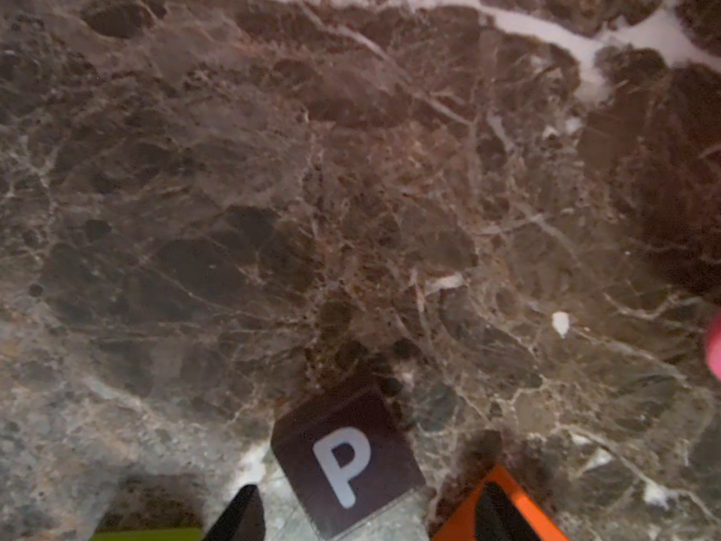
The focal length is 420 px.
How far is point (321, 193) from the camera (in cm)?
11.6
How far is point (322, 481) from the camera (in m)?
0.104
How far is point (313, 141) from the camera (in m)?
0.115
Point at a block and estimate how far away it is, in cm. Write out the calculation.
Pixel: (342, 449)
Edges: (292, 487), (397, 428)
Apparent size = sqrt((397 - 292)^2 + (487 - 428)^2) = 120 px
Real size: about 2.9 cm
Distance from the camera = focal length * real size / apparent size = 420 * 2.9 / 120 = 10.2 cm
